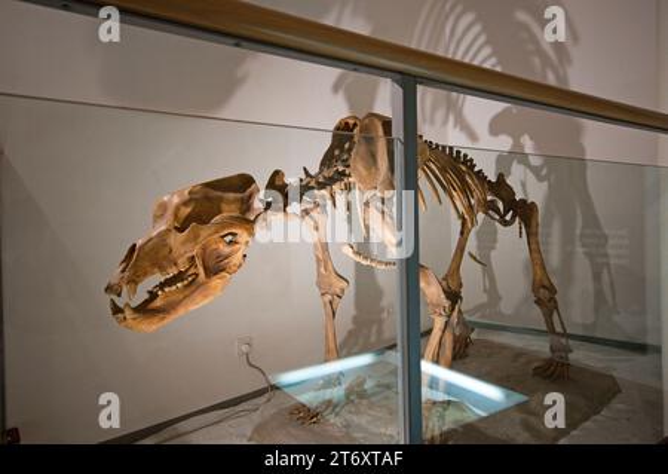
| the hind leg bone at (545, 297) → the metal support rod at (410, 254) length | 1.1 m. |
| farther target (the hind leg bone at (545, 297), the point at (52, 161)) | The hind leg bone at (545, 297). |
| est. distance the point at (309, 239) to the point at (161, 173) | 0.4 m. |
